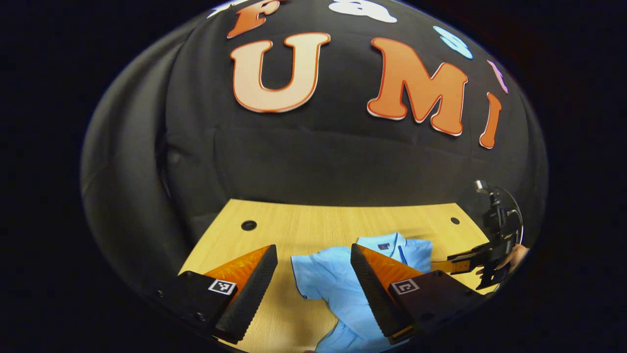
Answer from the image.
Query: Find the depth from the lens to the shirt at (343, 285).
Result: Approximately 274 millimeters
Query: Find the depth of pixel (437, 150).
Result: Approximately 399 millimeters
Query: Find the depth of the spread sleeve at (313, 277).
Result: Approximately 302 millimeters
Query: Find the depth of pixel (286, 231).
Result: Approximately 445 millimeters
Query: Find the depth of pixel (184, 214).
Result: Approximately 490 millimeters
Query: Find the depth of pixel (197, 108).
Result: Approximately 409 millimeters
